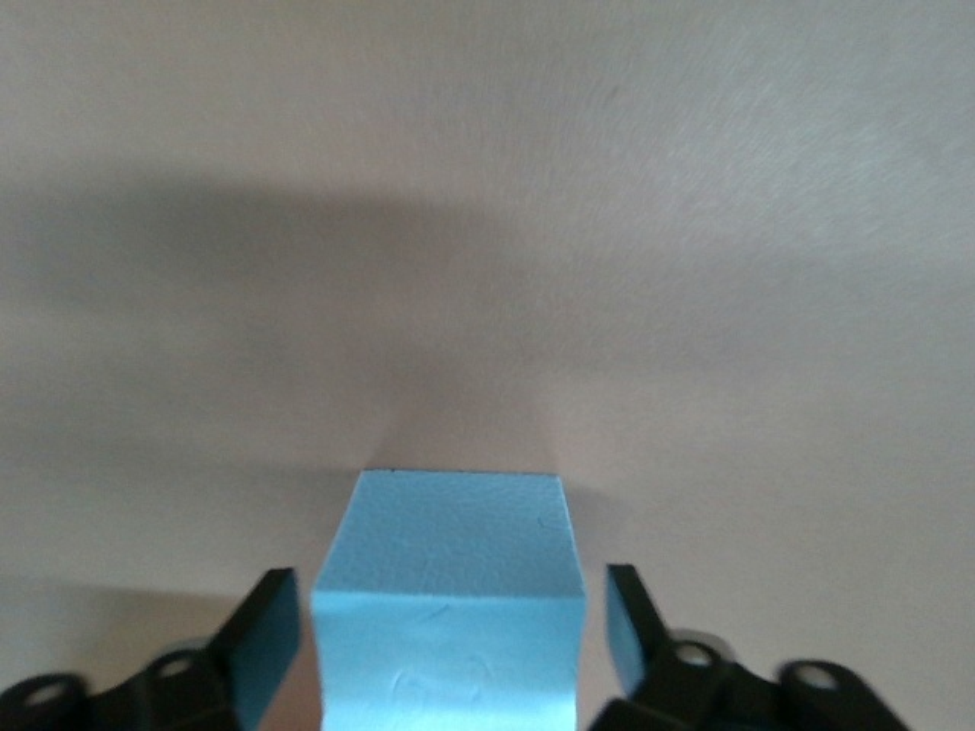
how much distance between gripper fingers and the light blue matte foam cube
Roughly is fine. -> 4 cm.
